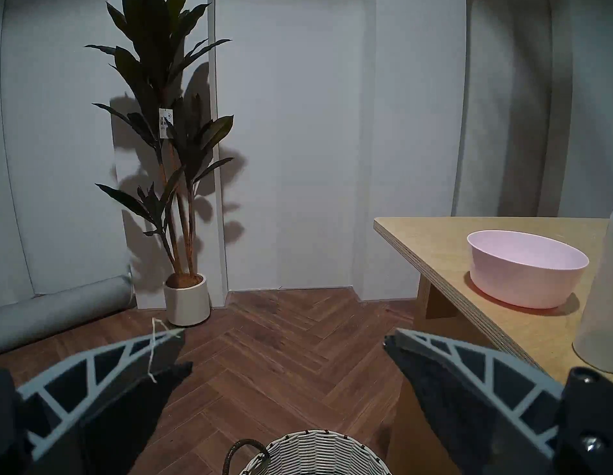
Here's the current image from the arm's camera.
The depth of the spot at (509, 16) is 1.66 m.
From the lens, the spot at (364, 3) is about 1.56 m away.
Measured from the camera, the spot at (70, 38) is 1.40 m away.
The distance separating the spot at (269, 113) and the spot at (70, 38) is roughly 1.16 m.
In this photo, of the spot at (54, 113) and the spot at (554, 352), the more distant one is the spot at (54, 113).
The spot at (286, 60) sits 1.61 m from the camera.
Measured from the camera, the spot at (269, 113) is 1.67 m away.
